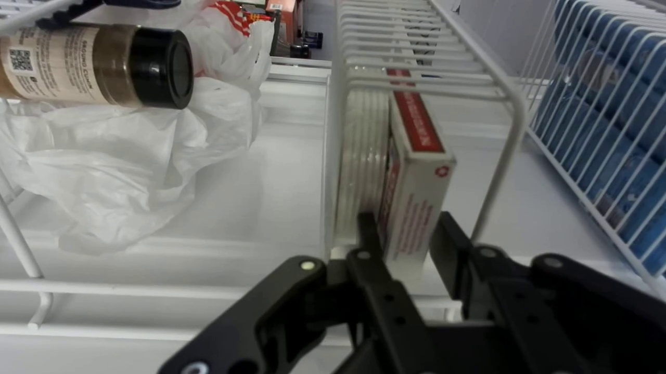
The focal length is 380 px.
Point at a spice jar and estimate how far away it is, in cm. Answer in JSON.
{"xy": [98, 64], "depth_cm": 19.7}
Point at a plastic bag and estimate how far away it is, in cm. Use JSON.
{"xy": [130, 150], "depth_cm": 22.3}
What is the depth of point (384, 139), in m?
0.150
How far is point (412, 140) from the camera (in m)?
0.135
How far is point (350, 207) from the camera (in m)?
0.166
